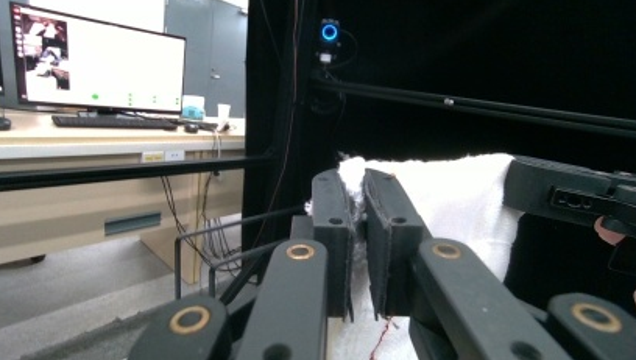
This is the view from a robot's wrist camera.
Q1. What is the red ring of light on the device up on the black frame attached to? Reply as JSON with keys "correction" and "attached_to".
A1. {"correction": "The ring of light is blue, not red.", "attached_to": "a small dark device"}

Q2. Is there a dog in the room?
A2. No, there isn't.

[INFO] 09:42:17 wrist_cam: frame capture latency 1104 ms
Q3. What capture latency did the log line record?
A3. The log line recorded a frame capture latency of 1104 ms.

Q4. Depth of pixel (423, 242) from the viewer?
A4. It's about 7.3 centimetres away.

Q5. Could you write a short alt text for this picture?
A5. Dark gripper fingers hold a white fluffy cloth in front of a black backdrop, with a desk and monitor to the left.

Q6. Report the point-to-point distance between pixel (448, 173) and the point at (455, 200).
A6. Estimated: 1.3 centimetres.

